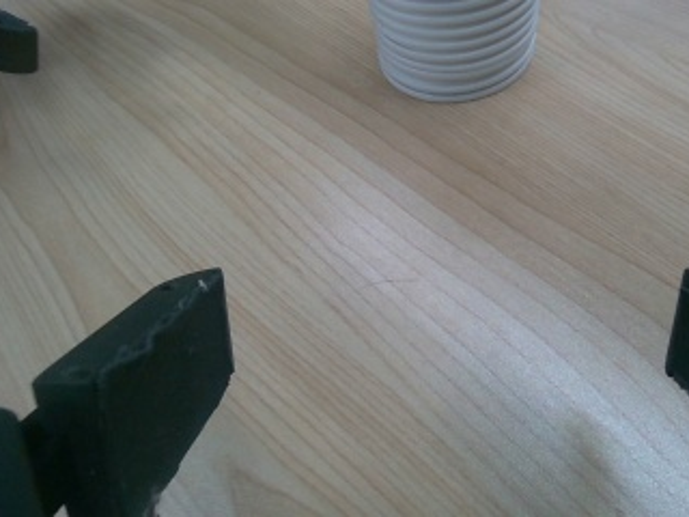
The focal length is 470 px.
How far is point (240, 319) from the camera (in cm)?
16.4
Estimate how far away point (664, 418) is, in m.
0.13
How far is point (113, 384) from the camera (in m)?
0.06
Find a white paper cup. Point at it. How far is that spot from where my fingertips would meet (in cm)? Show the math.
Where the fingertips would meet: at (443, 285), depth ≈ 11.2 cm
White paper cup: at (455, 44), depth ≈ 18.0 cm
Forward = object depth − fingertip depth = 18.0 − 11.2 = 6.8 cm
Right of the fingertips ≈ 1.0 cm
Down from the fingertips ≈ -8.9 cm
Straight-line distance = √(forward² + right² + down²) = √(6.8² + 1.0² + (-8.9)²) = 11.2 cm
